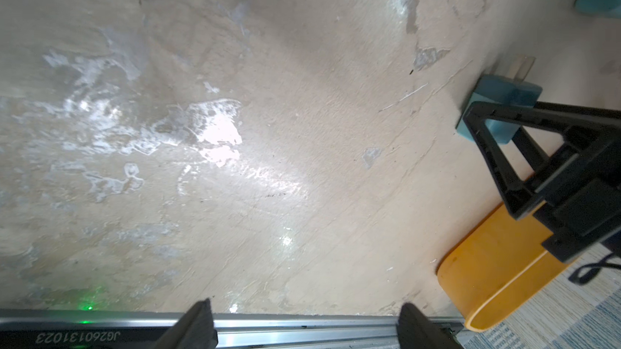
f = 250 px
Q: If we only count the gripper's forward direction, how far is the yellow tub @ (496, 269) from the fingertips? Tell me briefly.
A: The yellow tub @ (496, 269) is 150 millimetres ahead.
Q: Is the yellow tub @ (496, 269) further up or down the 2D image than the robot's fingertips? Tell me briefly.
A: The yellow tub @ (496, 269) is further up in the 2D image.
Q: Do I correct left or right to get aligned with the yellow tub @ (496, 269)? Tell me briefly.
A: The answer is right.
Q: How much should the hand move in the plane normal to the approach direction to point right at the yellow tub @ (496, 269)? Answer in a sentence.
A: The gripper should go 216 millimetres to the right and 135 millimetres down.
